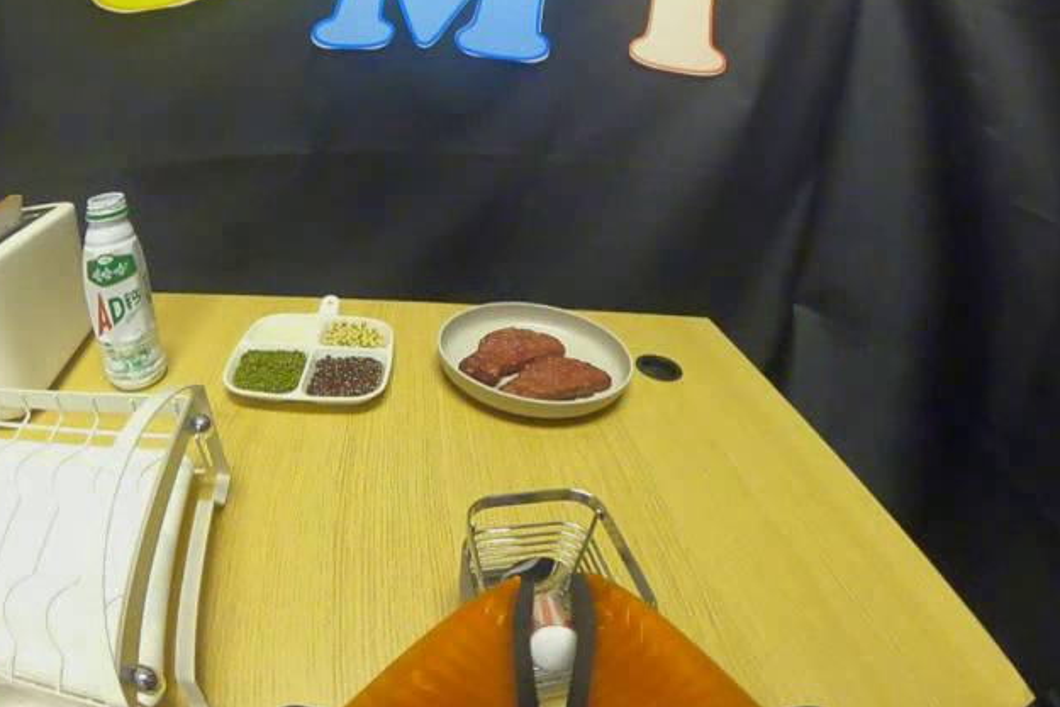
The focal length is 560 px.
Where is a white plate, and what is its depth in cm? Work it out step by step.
Location: (589, 341)
Edge pixels: (439, 341), (628, 379)
Size in the image = √((628 − 439)² + (379 − 341)²) = 193 px
Physical size ≈ 20.5 cm
Depth = focal length × physical size / size in the image = 560 × 20.5 / 193 = 59.5 cm
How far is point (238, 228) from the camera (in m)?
0.694
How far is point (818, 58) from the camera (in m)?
0.755
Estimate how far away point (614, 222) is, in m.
0.859
